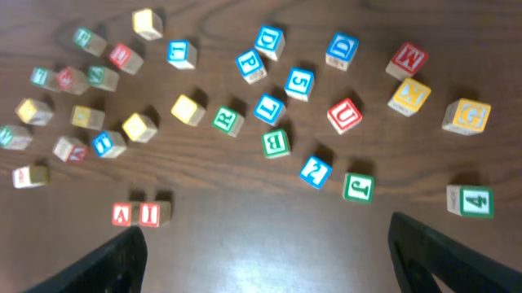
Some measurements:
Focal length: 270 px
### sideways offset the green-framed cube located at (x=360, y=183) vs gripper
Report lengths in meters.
0.116 m to the right.

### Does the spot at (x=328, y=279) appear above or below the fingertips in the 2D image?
The spot at (x=328, y=279) appears below the fingertips in the 2D image.

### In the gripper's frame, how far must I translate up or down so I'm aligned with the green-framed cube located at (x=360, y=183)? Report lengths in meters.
You'd move 0.096 m down.

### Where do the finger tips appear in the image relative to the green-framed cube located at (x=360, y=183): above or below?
In the image, the finger tips are below the green-framed cube located at (x=360, y=183).

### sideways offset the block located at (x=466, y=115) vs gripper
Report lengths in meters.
0.225 m to the right.

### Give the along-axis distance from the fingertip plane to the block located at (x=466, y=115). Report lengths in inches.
About 8.0 in.

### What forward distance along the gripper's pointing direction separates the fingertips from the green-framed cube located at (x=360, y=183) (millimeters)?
188 mm from the fingertips.

